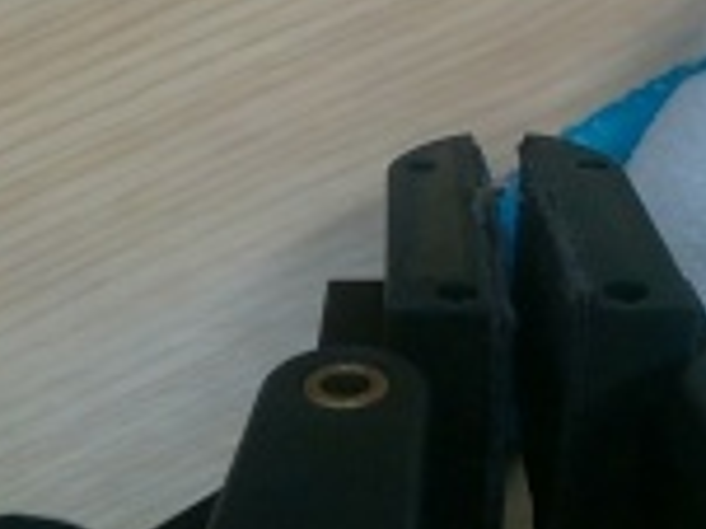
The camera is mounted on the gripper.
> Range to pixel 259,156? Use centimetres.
12.6 cm
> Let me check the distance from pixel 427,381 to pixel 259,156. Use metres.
0.058 m
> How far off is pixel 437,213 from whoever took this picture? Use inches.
3.3 in
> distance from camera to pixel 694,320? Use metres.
0.071 m
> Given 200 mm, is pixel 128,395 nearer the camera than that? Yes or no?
yes
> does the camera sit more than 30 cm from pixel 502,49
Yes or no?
no
